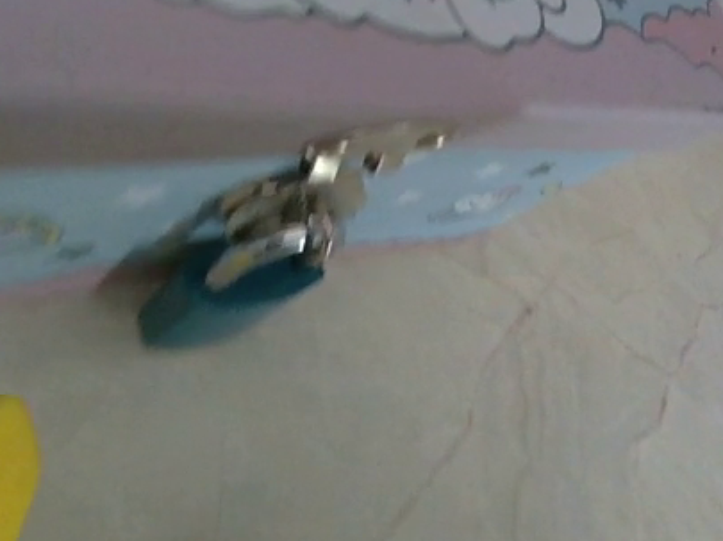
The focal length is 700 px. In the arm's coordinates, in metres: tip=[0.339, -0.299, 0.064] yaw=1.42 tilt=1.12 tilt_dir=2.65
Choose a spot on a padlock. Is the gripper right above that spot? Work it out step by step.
Padlock: at (222, 295)
Where the gripper would land: (242, 475)
Offset right in the picture ≈ -0.017 m
Offset up in the picture ≈ 0.022 m
Picture right, in the arm's axes = (cos(yaw), sin(yaw)) = (cos(1.42), sin(1.42)) = (0.150, 0.989)
Picture up, in the arm's axes = (-sin(yaw), cos(yaw)) = (-0.989, 0.150)
Move = offset right * picture right + offset up * picture up = -0.017 * (0.150, 0.989) + 0.022 * (-0.989, 0.150) = (-0.024, -0.014) m
Goal = tip + move = (0.339, -0.299) + (-0.024, -0.014) = (0.315, -0.313) m
Distance to move = sqrt((-0.024)^2 + (-0.014)^2) = 0.028 m
Lined up (within 0.02 m)? 0.028 >= 0.02, so no
